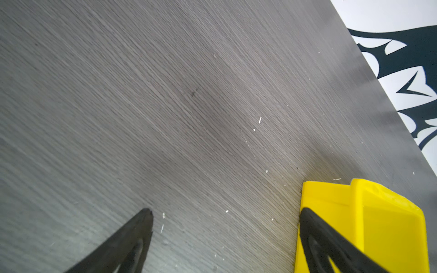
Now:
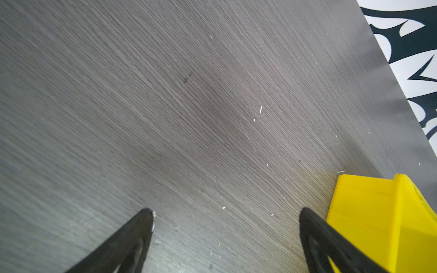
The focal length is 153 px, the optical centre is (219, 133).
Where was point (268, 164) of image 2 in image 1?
[267, 171]
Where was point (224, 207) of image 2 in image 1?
[227, 211]
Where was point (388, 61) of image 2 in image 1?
[376, 77]
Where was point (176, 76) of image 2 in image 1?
[184, 90]
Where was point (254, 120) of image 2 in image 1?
[254, 130]
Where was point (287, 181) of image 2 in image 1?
[286, 187]
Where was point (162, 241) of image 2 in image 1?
[170, 242]
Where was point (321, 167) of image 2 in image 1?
[317, 175]
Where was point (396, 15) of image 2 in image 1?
[381, 36]
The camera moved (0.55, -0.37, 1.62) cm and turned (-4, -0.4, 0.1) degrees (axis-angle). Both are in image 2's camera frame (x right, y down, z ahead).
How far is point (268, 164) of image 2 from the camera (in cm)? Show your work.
Same point in image 1: (267, 171)
Lens distortion: small
Without the rotation = (267, 171) rotated by (4, 0.4, -0.1) degrees = (268, 160)
Shift in y = 160 − 164 = -4 px, too small to triangulate
Depth by eye ≈ 19.1 cm
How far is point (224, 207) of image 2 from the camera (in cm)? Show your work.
Same point in image 1: (227, 211)
Lens distortion: small, but non-square pixels can throw off triangulation
Depth by eye ≈ 16.1 cm
